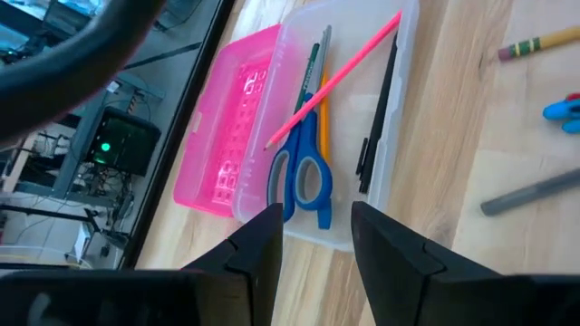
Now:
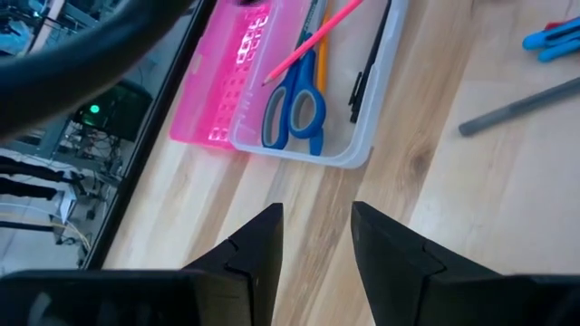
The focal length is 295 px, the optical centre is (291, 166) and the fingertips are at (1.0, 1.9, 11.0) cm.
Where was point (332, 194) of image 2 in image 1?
[345, 273]
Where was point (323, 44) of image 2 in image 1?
[325, 104]
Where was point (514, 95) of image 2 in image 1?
[539, 169]
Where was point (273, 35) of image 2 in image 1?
[272, 97]
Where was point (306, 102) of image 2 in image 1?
[311, 170]
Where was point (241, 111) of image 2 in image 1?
[243, 180]
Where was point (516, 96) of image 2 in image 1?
[541, 171]
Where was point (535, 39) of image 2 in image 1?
[556, 109]
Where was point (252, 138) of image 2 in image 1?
[256, 204]
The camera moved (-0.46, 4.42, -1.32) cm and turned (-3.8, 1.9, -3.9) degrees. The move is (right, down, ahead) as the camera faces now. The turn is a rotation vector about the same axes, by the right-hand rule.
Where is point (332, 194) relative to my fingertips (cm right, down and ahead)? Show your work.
In image 1: (345, 273)
Lens distortion: small
With the camera's turn undone = (345, 273) rotated by (3.8, -1.9, 3.9) degrees = (327, 254)
Disparity in y = 254 − 194 = 60 px
Pixels from centre = 254 − 166 = 88 px
Depth = (focal length × move down − pixels from centre × move ahead) / disparity = (295 × 4.42 − 88 × (-1.32)) / 60 = (1303.9 − (-116.16)) / 60 = 1420.06 / 60 = 23.7 cm
Right of the camera = (x − centre x) × depth / focal length = (332 − 291) × 23.7 / 295 = 3.3 cm
Down from the camera = (y − centre y) × depth / focal length = (194 − 166) × 23.7 / 295 = 2.2 cm
From the fingertips = (right, down, depth) − fingertips = (3.3, 2.2, 23.7) − (1.0, 1.9, 11.0) = (2.3, 0.3, 12.7) cm
If I closed now, would that point be between the fingertips? no
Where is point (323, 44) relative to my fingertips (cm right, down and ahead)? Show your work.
In image 1: (325, 104)
Lens distortion: small
With the camera's turn undone = (325, 104) rotated by (3.8, -1.9, 3.9) degrees = (320, 86)
Disparity in y = 86 − 44 = 42 px
Pixels from centre = 86 − 166 = -80 px
Depth = (focal length × move down − pixels from centre × move ahead) / disparity = (295 × 4.42 − (-80) × (-1.32)) / 42 = (1303.9 − 105.6) / 42 = 1198.3 / 42 = 28.5 cm
Right of the camera = (x − centre x) × depth / focal length = (323 − 291) × 28.5 / 295 = 3.1 cm
Down from the camera = (y − centre y) × depth / focal length = (44 − 166) × 28.5 / 295 = -11.8 cm
From the fingertips = (right, down, depth) − fingertips = (3.1, -11.8, 28.5) − (1.0, 1.9, 11.0) = (2.1, -13.7, 17.5) cm
If I closed now, would that point be between the fingertips? no
